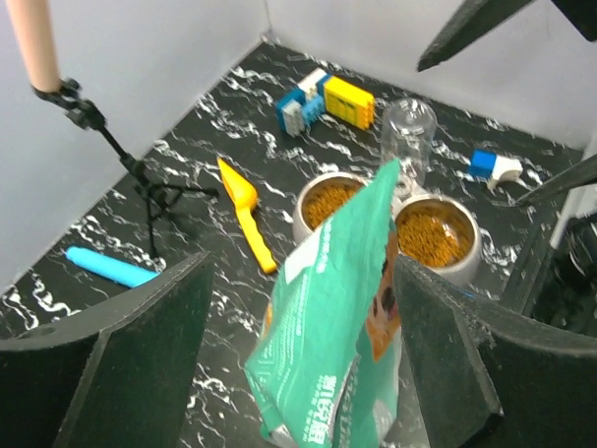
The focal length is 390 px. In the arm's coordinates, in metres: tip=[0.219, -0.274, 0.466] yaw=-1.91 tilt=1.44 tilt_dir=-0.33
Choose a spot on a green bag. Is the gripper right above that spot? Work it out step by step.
Green bag: pixel (322, 365)
Spot straight below the gripper: (320, 349)
Offset right in the image ≈ 0.001 m
Offset up in the image ≈ -0.010 m
Image right, in the arm's axes = (cos(yaw), sin(yaw)) = (cos(-1.91), sin(-1.91)) = (-0.333, -0.943)
Image up, in the arm's axes = (-sin(yaw), cos(yaw)) = (0.943, -0.333)
Move = offset right × image right + offset up × image up = 0.001 × (-0.333, -0.943) + (-0.010) × (0.943, -0.333) = (-0.010, 0.002) m
Goal = tip + move = (0.219, -0.274) + (-0.010, 0.002) = (0.209, -0.272) m
Length of the move = √((-0.010)² + 0.002²) = 0.010 m
Lined up (within 0.02 m)? 0.010 < 0.02, so yes
